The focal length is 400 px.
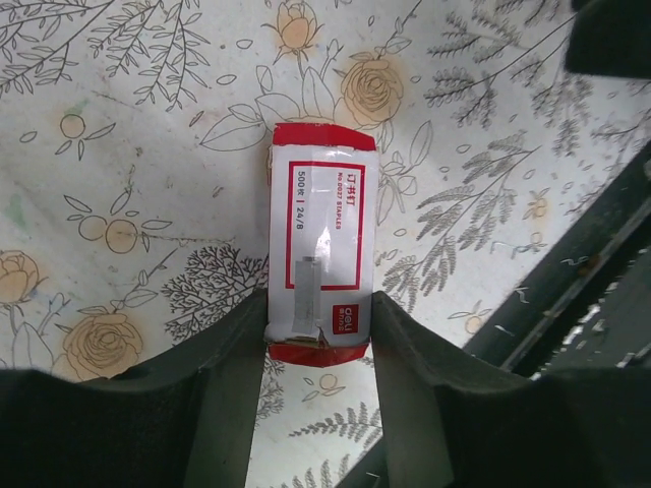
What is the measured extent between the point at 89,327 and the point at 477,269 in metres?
0.16

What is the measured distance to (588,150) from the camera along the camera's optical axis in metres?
0.19

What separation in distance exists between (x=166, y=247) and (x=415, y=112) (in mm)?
117

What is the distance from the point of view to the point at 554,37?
0.598 ft

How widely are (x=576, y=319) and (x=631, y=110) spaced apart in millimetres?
109

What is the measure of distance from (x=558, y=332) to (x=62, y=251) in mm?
228

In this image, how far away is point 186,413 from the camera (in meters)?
0.06

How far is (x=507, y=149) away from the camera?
0.595 feet

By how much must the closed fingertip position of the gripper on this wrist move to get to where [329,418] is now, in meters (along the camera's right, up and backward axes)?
(0.004, -0.055, -0.023)

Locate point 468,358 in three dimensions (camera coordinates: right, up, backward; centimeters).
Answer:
(3.1, -2.4, -8.6)

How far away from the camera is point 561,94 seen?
0.19m

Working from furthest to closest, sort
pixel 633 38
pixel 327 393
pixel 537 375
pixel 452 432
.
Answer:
pixel 537 375 > pixel 327 393 > pixel 633 38 > pixel 452 432

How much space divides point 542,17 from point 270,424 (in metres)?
0.22

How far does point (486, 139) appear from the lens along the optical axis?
0.18 meters

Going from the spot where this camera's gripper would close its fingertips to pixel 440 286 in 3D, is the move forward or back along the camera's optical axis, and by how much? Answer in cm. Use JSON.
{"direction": "forward", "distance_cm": 3.0}

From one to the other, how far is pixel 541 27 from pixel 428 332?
16.3 cm

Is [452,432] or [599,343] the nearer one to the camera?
[452,432]

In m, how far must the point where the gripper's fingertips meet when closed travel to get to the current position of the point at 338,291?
0.02

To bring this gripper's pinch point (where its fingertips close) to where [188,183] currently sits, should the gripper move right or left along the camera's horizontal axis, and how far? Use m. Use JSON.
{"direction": "left", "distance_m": 0.049}

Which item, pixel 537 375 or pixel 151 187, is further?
pixel 537 375

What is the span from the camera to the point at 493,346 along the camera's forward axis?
197 mm

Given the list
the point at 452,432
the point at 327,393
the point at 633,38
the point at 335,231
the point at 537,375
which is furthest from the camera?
the point at 537,375

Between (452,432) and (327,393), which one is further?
(327,393)

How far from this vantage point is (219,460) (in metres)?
0.08

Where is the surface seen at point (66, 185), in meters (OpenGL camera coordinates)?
(-0.094, 0.023, -0.141)

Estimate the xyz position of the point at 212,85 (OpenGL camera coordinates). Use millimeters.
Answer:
(-44, 62, -149)

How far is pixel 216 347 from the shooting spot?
91 millimetres
